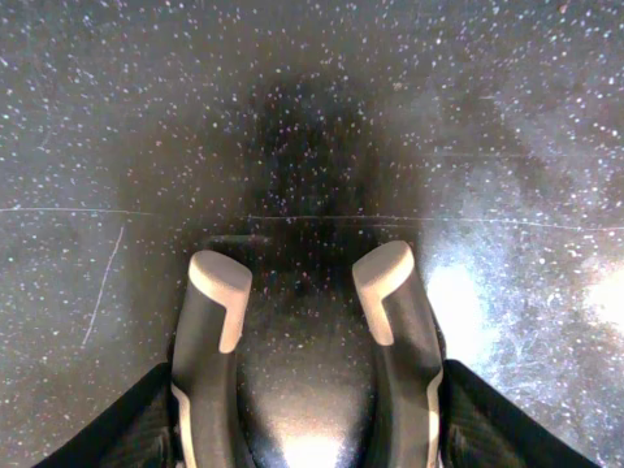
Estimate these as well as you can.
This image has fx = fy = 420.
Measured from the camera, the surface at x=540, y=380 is 10.1cm away.
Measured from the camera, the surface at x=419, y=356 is 8.1cm away.
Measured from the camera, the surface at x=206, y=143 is 8.3cm away.
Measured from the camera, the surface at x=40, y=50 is 7.7cm away.
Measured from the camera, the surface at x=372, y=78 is 8.2cm away.
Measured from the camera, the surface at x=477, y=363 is 9.9cm away.
